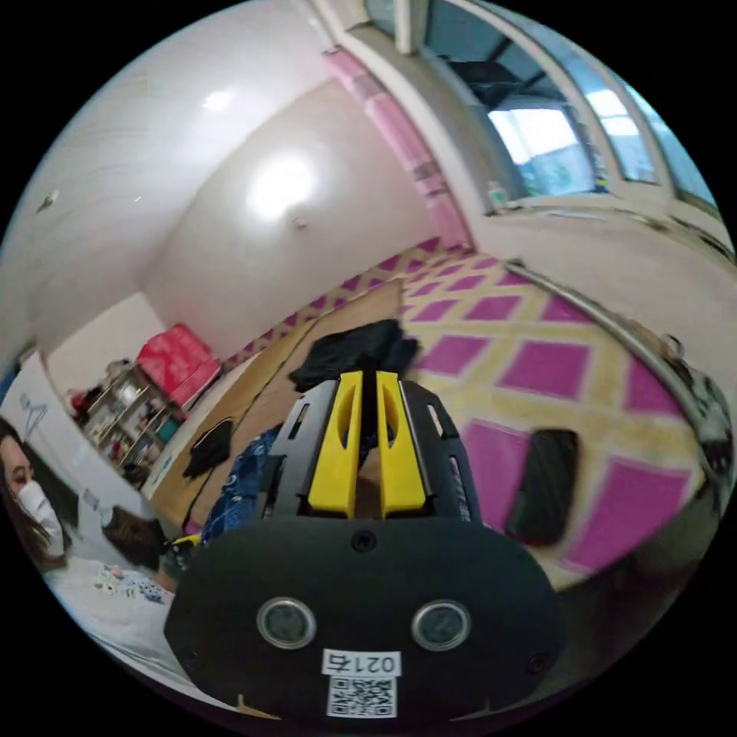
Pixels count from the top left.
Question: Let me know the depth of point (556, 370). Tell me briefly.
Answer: 0.36 m from the camera.

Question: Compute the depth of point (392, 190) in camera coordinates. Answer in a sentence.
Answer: The depth is 1.51 m.

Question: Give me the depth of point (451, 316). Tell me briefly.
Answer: About 0.77 m.

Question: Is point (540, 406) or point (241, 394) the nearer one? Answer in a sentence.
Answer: That's point (540, 406).

